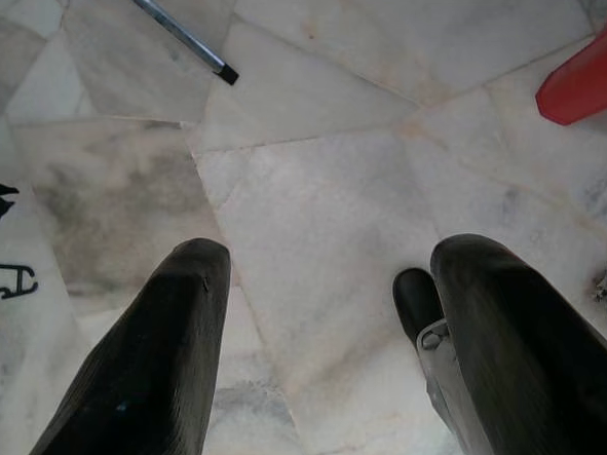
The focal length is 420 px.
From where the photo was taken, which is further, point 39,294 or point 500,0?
point 39,294

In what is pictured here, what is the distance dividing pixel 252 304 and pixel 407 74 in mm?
433

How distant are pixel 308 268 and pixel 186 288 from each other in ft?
1.940

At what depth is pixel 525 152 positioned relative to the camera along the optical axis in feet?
2.010

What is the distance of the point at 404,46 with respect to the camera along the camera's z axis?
0.640 metres

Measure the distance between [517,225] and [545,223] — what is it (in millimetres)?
40

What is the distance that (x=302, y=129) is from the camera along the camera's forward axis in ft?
2.176

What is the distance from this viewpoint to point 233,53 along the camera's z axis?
2.240 ft

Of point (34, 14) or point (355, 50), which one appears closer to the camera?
point (355, 50)

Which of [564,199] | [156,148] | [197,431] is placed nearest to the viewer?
[197,431]

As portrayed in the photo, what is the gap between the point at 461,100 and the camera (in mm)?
626

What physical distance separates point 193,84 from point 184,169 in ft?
0.467

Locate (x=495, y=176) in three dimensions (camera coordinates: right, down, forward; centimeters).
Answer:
(28.5, -7.6, 61.9)

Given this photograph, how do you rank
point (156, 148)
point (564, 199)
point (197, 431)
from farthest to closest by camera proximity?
point (156, 148) → point (564, 199) → point (197, 431)

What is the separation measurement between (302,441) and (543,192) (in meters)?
0.527

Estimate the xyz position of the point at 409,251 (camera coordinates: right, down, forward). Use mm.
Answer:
(161, 36, 637)

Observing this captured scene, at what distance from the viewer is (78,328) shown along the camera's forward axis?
726 mm

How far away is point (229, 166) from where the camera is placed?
0.681 meters

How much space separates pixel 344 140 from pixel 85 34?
0.500 metres

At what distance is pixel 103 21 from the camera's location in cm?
72.8

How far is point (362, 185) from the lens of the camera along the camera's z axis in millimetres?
648

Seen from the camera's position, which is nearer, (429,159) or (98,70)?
(429,159)

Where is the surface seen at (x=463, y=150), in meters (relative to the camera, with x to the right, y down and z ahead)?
(0.240, -0.115, 0.626)
